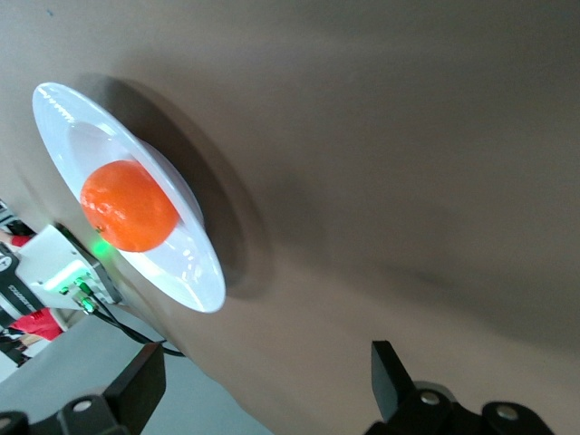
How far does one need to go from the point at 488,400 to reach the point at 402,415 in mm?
139

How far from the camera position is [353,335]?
0.250m

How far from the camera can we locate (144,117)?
25.2cm

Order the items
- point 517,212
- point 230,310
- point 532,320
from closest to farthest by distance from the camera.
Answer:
point 517,212 < point 532,320 < point 230,310

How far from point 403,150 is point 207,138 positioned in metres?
0.128

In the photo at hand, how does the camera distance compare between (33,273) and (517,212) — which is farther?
(33,273)

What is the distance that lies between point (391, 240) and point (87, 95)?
272 mm

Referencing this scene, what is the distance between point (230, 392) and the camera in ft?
2.168

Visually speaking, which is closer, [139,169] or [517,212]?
[517,212]

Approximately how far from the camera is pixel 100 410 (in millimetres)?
101

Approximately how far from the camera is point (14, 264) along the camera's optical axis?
2.165ft

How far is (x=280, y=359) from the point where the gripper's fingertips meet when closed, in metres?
0.227

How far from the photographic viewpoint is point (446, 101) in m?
0.120

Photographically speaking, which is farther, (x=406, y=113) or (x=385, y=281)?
(x=385, y=281)

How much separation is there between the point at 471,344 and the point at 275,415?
0.444 metres

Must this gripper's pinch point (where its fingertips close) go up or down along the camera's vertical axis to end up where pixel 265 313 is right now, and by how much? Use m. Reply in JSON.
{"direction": "down", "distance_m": 0.027}

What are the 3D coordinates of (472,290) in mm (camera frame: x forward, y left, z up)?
(160, -83, -33)

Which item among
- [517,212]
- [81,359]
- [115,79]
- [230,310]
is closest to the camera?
[517,212]

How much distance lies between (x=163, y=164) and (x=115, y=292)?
2.147 feet

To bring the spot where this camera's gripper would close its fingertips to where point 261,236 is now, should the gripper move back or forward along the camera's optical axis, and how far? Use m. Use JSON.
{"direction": "forward", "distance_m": 0.085}

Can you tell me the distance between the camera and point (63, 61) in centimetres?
27.9

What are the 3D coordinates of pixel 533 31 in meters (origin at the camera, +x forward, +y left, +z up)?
(0.096, -0.066, 0.052)

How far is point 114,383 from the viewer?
116 mm

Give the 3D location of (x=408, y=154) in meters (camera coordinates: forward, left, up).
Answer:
(0.141, -0.047, 0.026)

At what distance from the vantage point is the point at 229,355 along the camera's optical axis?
49.5 cm

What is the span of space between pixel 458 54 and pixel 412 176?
0.049 m

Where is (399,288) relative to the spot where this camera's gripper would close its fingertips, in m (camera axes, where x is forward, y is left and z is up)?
(0.027, -0.069, 0.022)
